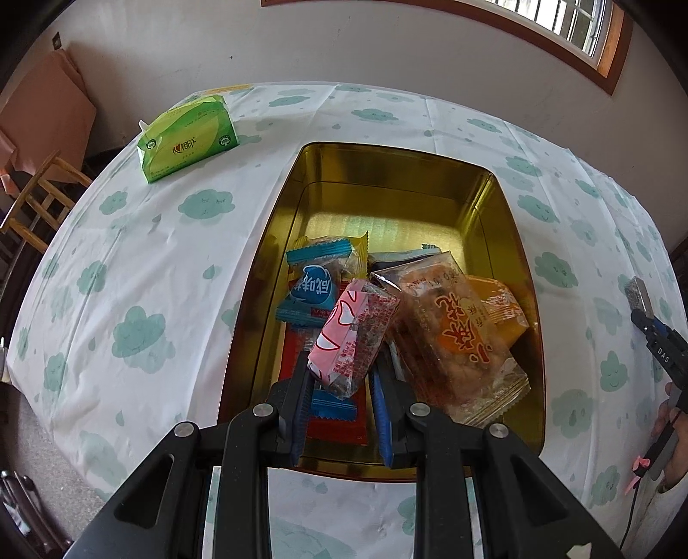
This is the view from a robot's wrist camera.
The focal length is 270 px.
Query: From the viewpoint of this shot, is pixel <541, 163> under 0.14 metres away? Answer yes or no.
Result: no
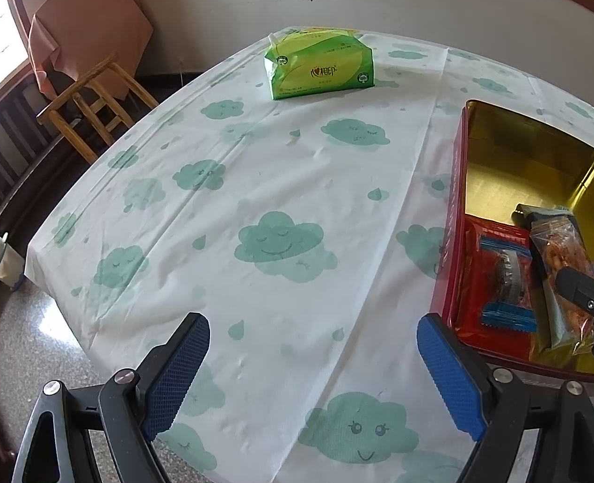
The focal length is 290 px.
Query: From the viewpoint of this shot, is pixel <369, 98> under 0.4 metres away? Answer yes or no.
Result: yes
